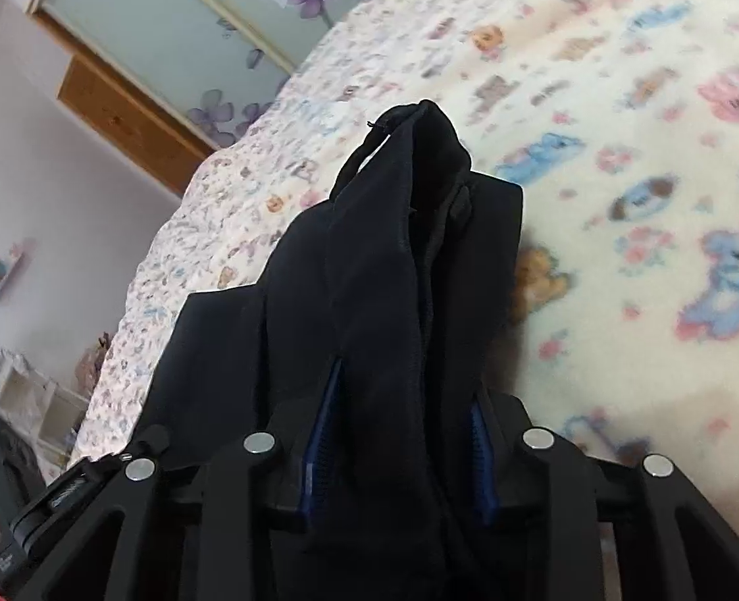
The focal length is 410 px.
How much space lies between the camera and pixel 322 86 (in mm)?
784

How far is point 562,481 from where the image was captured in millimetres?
64

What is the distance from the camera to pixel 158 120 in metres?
2.04

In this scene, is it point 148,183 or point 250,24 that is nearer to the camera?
point 250,24

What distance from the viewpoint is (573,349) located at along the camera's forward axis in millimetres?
120

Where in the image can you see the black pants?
[401, 243]

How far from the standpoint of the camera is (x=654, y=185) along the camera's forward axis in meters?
0.12

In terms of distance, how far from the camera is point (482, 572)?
0.09 meters

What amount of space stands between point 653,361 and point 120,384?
2.837ft

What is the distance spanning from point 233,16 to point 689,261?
2239 millimetres

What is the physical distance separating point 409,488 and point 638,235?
0.11 meters

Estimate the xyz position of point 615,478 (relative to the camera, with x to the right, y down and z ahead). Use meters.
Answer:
(0.050, 0.039, 0.068)

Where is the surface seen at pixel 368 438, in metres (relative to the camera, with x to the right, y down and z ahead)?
(-0.001, 0.037, 0.104)

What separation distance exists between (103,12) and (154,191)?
1793 millimetres

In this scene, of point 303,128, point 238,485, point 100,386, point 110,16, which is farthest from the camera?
point 110,16

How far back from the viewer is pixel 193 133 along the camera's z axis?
86.38 inches

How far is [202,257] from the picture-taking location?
0.66 meters

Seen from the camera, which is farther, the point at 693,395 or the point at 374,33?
the point at 374,33
